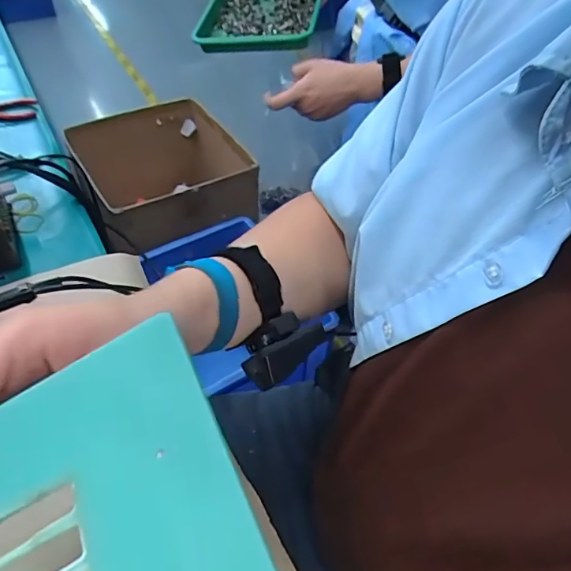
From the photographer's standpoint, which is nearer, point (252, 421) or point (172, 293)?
point (172, 293)

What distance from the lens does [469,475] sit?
24.9cm

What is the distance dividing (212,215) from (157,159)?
433 mm

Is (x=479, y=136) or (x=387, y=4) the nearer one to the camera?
(x=479, y=136)

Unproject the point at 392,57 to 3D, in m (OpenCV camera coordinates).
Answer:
(0.128, -0.274, 0.576)

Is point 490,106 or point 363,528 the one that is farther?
point 363,528

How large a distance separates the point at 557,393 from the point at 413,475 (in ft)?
0.376

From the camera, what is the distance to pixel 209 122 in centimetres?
158.1

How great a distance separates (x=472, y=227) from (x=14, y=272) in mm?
459

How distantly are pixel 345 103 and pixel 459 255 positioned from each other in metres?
0.417

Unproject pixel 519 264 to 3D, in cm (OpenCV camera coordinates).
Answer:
(10.7, -1.0, 22.0)

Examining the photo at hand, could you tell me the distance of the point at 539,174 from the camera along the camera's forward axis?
21.6 centimetres

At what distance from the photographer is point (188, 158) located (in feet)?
5.421

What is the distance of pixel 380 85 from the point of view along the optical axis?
0.585m

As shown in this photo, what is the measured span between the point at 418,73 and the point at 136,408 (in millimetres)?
249

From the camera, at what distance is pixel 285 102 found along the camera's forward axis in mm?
605

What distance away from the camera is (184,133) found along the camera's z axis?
1.574 m

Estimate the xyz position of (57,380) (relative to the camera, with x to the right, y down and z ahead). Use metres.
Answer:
(-0.097, 0.040, 0.213)

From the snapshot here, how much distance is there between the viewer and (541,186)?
8.39 inches

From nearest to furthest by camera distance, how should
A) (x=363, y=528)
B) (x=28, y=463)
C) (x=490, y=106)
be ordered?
(x=28, y=463)
(x=490, y=106)
(x=363, y=528)

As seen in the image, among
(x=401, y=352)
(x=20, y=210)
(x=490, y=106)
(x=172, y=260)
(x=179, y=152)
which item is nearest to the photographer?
(x=490, y=106)

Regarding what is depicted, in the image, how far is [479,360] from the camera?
9.40 inches
